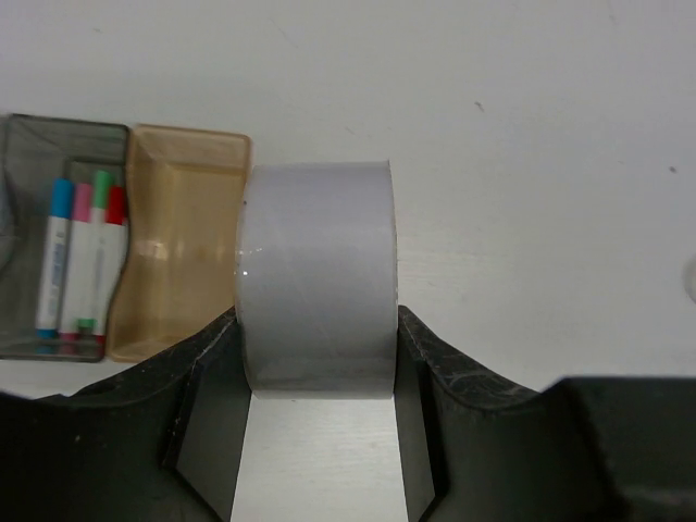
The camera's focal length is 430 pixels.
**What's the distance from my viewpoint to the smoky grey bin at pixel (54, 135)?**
The camera sees the smoky grey bin at pixel (54, 135) at a depth of 302 mm.

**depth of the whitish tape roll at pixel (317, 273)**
The whitish tape roll at pixel (317, 273) has a depth from the camera of 122 mm.

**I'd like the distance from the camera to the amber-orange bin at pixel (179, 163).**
From the viewpoint of this photo, the amber-orange bin at pixel (179, 163) is 350 mm away.

